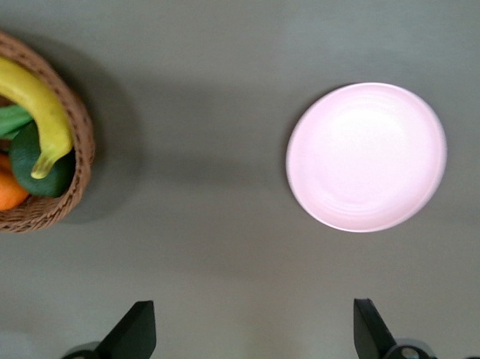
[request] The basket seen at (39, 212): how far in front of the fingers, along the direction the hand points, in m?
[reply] 0.265 m
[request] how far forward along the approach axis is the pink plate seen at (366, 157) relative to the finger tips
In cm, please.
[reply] 28.9 cm
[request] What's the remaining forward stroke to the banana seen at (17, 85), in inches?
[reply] 8.9 in
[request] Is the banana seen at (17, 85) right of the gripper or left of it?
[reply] Left
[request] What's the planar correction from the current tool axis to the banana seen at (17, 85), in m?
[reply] Left by 0.272 m, up by 0.143 m
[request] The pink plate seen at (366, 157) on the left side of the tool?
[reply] No
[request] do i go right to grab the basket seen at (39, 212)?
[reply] No
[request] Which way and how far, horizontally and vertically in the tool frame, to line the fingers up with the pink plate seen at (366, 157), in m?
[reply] Right by 0.132 m, up by 0.060 m
